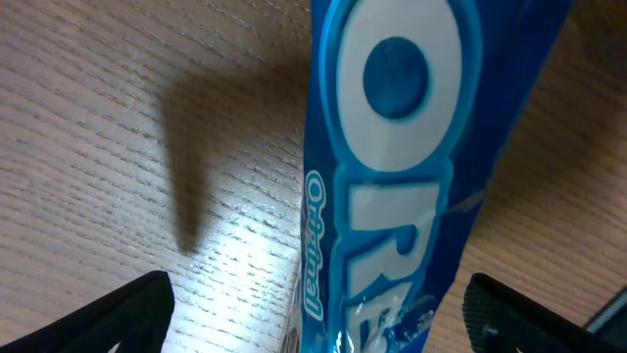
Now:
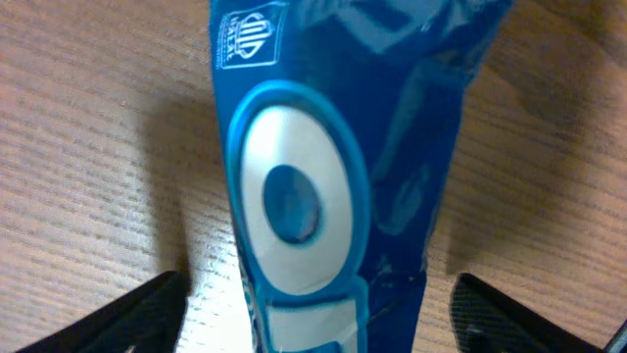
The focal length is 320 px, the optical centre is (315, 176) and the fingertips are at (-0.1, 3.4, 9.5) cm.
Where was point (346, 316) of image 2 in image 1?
[429, 199]
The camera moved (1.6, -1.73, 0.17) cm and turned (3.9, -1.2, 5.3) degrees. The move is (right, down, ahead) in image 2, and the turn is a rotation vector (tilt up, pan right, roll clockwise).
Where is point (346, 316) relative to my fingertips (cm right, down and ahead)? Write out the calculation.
In image 1: (429, 199)
Lens distortion: small
Corrected for the turn = (429, 199) rotated by (-3.9, 1.2, -5.3) degrees = (440, 210)
Parallax in y = 210 − 316 = -106 px
Pixels from centre = 210 − 176 = 34 px
Depth = (focal length × move down − pixels from centre × move ahead) ÷ parallax = (320 × (-1.73) − 34 × 0.17) ÷ (-106) = (-553.6 − 5.78) ÷ (-106) = -559.38 ÷ (-106) = 5.3 cm
Right of the camera = (x − centre x) × depth ÷ focal length = (346 − 315) × 5.3 ÷ 320 = 0.5 cm
Down from the camera = (y − centre y) × depth ÷ focal length = (316 − 176) × 5.3 ÷ 320 = 2.3 cm
From the fingertips = (right, down, depth) − fingertips = (0.5, 2.3, 5.3) − (-0.1, 3.4, 9.5) = (0.6, -1.1, -4.2) cm
Between the fingers? no
